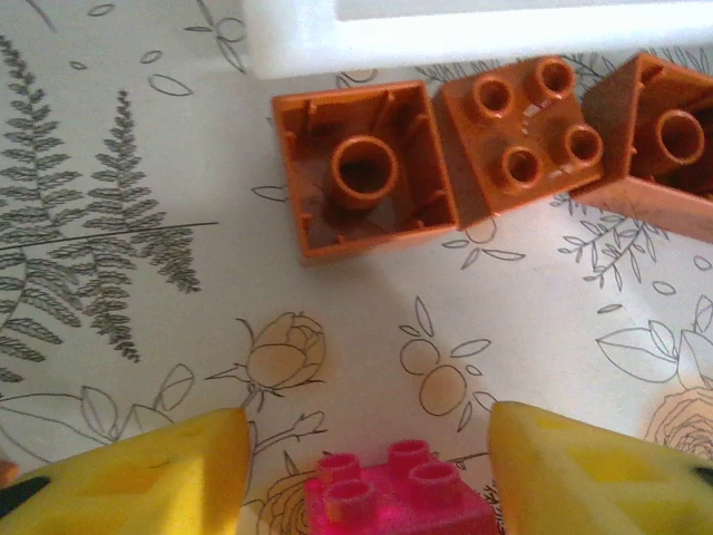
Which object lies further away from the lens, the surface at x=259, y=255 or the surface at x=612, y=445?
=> Farther: the surface at x=259, y=255
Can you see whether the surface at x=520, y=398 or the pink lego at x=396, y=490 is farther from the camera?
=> The surface at x=520, y=398 is the more distant one.
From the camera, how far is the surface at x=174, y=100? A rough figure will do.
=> It's 10 cm away.
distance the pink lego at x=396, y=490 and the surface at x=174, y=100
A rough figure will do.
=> 10 cm
